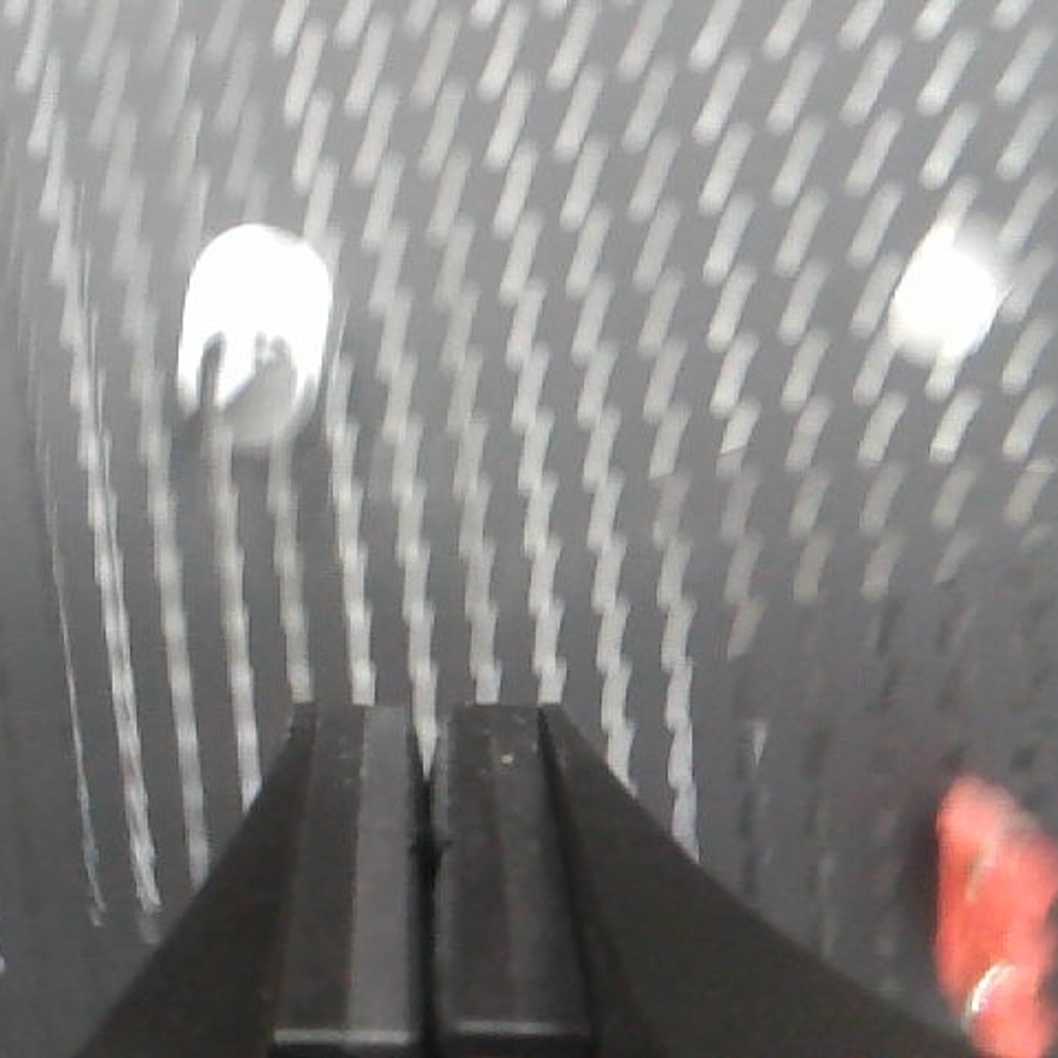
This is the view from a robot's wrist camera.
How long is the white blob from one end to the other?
It's 56 mm long.
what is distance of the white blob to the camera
Roughly 277 mm from the viewpoint.
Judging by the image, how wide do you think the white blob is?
Probably around 37 mm.
